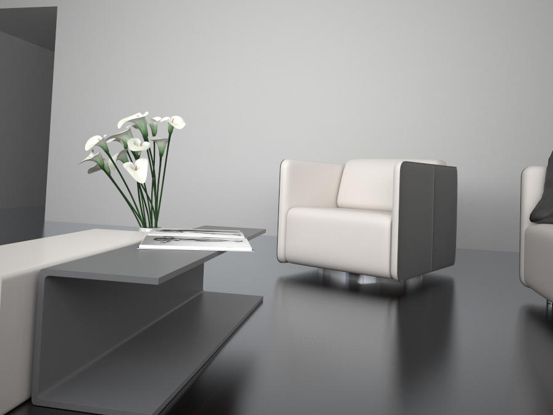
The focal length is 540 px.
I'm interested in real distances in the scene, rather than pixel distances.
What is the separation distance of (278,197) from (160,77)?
168 cm

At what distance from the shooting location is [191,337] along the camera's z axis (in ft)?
5.98

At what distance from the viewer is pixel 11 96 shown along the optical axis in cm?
694

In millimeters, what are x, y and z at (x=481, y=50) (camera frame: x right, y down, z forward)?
(1786, -1364, 4676)

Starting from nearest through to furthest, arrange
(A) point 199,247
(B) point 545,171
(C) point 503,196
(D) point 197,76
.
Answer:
1. (A) point 199,247
2. (B) point 545,171
3. (C) point 503,196
4. (D) point 197,76

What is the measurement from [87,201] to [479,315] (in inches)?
166

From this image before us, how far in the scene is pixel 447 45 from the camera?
4729 millimetres

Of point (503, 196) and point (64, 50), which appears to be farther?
point (64, 50)

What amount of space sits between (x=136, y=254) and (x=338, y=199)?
87.4 inches

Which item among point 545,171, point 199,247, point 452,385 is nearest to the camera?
point 452,385

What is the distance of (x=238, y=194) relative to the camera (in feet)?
17.0

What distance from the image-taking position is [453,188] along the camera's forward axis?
338cm

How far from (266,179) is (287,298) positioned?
2678 mm

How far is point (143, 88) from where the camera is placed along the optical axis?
5.34m

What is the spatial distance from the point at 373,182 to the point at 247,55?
7.41 ft

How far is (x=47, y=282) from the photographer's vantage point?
1294 millimetres

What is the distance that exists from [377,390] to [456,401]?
0.65ft

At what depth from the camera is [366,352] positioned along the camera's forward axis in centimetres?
181

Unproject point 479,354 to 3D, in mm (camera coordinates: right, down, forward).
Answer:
(662, 475, 1852)

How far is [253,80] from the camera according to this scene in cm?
511

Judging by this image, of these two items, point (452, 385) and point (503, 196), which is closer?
point (452, 385)

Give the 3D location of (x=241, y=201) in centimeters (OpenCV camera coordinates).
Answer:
(-34, -6, 519)

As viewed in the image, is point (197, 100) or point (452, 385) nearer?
point (452, 385)
